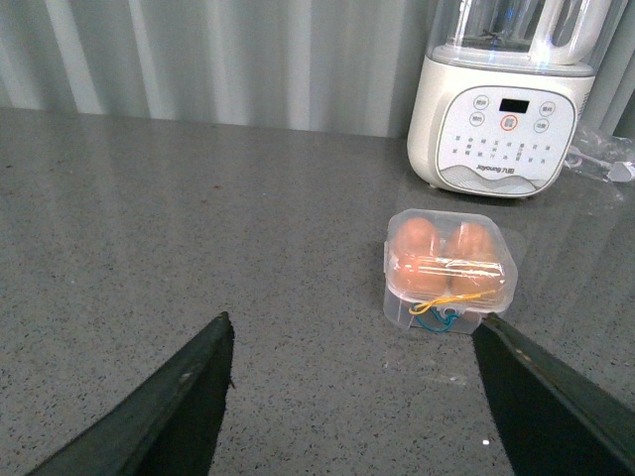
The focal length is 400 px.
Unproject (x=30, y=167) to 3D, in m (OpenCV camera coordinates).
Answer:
(-0.421, -0.113, 0.576)

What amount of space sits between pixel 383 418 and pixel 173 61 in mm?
738

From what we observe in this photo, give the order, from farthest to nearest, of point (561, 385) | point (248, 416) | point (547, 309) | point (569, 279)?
1. point (569, 279)
2. point (547, 309)
3. point (248, 416)
4. point (561, 385)

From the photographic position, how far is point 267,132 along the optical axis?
765 millimetres

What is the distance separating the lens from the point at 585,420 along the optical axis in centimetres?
6.5

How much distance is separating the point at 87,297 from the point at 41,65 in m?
0.69

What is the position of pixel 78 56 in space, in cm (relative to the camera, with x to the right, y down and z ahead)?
(-45.9, -36.3, 75.6)

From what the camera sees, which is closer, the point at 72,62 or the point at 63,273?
the point at 63,273

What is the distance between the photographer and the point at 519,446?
82 millimetres

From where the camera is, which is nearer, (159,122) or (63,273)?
(63,273)

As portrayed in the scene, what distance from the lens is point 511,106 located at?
460 millimetres

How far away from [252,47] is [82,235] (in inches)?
18.58

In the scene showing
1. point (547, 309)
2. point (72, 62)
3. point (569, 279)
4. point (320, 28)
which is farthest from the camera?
point (72, 62)

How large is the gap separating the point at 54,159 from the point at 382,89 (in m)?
0.56

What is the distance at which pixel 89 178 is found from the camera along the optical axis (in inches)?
21.75

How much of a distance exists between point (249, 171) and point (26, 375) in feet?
1.29

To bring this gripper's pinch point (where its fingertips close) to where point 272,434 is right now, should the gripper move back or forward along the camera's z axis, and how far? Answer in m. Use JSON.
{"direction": "forward", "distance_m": 0.144}

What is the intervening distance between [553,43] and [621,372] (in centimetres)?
38.1

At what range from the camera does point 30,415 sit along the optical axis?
250 mm

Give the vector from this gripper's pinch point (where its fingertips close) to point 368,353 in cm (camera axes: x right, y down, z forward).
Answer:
(3.1, 6.3, 20.3)

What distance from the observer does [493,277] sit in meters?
0.30

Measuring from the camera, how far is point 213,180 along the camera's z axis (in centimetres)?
56.2

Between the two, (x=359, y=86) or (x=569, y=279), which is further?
(x=359, y=86)

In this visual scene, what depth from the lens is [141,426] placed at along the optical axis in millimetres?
62

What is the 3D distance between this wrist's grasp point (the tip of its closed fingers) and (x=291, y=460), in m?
0.17

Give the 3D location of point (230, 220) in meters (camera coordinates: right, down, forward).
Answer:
(-0.102, -0.028, 0.468)

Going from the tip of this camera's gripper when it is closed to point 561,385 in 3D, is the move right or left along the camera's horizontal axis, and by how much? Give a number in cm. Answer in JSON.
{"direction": "right", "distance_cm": 3.6}
